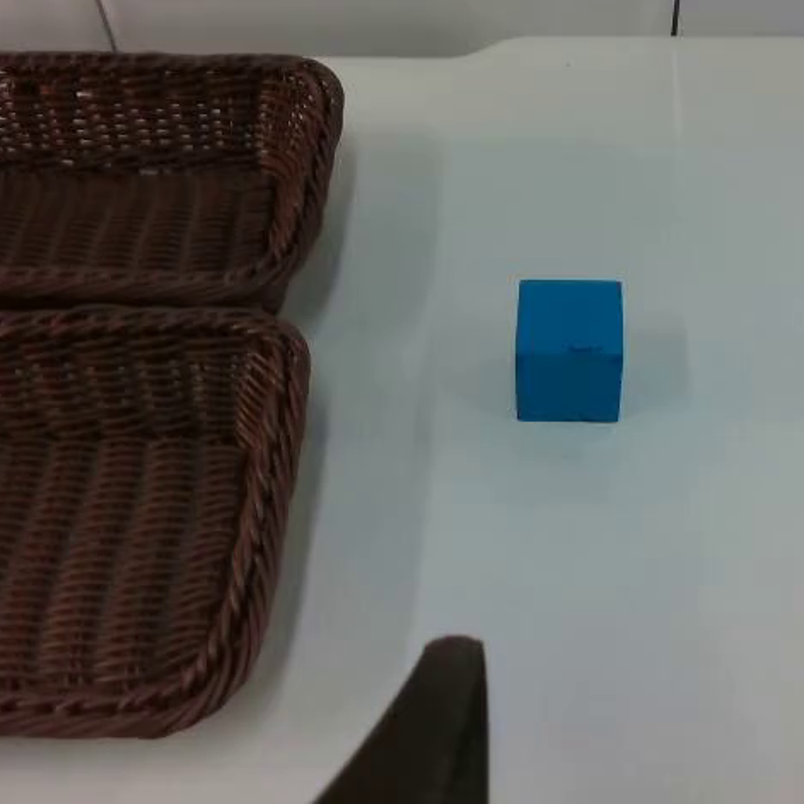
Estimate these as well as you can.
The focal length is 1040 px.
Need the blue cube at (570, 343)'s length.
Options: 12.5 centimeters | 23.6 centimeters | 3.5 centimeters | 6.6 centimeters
6.6 centimeters
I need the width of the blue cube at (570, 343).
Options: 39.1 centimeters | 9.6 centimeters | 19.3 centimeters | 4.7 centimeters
4.7 centimeters
